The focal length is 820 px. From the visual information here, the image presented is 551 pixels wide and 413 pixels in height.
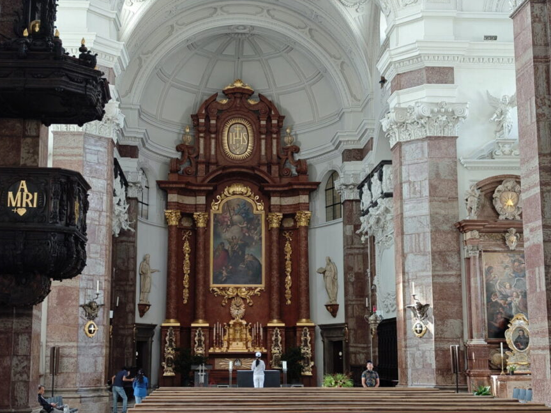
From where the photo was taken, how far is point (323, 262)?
1194 inches

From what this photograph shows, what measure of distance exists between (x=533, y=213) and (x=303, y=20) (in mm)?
18102

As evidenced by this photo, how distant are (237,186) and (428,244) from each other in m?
13.4

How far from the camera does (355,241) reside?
2786 centimetres

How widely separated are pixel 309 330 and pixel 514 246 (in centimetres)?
1182

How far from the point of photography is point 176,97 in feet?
102

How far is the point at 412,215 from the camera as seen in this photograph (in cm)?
1914

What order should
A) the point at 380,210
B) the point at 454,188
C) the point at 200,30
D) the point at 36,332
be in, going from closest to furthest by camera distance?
the point at 36,332 < the point at 454,188 < the point at 380,210 < the point at 200,30

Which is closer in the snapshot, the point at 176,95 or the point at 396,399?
the point at 396,399

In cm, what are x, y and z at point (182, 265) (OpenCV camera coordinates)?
(-344, 219, 3035)

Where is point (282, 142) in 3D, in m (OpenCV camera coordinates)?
(0.27, -2.49, 31.56)

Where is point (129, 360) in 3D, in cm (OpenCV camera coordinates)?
(-461, 487, 2579)

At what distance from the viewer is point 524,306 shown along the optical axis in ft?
61.3

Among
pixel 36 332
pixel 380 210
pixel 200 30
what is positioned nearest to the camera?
pixel 36 332

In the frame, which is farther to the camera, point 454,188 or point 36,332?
point 454,188

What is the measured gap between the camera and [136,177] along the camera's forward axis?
90.9 ft

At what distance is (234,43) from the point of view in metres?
30.8

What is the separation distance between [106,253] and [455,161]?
28.2 feet

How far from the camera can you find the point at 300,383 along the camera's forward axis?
28103 millimetres

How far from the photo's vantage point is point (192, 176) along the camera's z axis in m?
30.9

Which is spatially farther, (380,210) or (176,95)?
(176,95)

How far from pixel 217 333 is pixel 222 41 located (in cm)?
1082

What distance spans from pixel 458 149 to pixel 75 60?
11590 mm
